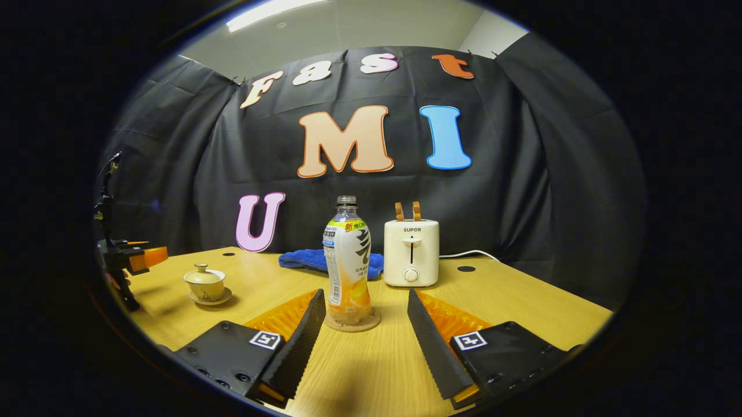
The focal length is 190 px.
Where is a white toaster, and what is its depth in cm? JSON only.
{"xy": [410, 236], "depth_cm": 36.8}
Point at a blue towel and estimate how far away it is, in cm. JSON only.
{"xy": [308, 258], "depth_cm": 48.3}
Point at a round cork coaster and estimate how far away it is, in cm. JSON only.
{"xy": [369, 322], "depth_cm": 23.4}
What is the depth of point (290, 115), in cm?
69.8
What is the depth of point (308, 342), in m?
0.083
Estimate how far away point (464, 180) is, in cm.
55.9
